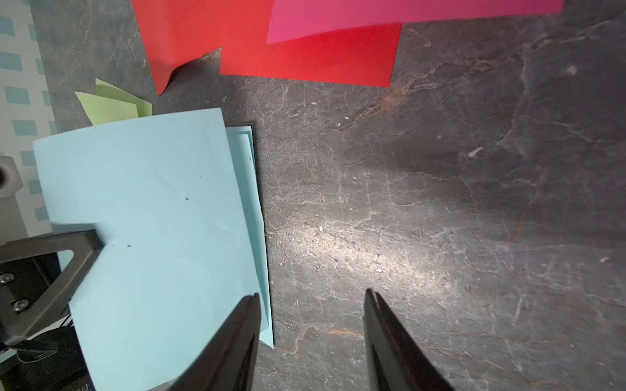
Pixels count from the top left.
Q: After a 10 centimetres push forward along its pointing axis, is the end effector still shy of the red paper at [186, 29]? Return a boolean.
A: true
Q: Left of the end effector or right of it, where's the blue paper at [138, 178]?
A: left
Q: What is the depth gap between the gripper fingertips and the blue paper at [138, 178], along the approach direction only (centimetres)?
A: 10 centimetres
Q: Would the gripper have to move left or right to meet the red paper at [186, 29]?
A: left
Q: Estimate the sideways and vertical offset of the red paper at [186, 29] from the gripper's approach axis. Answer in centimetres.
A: 12 centimetres to the left, then 12 centimetres up
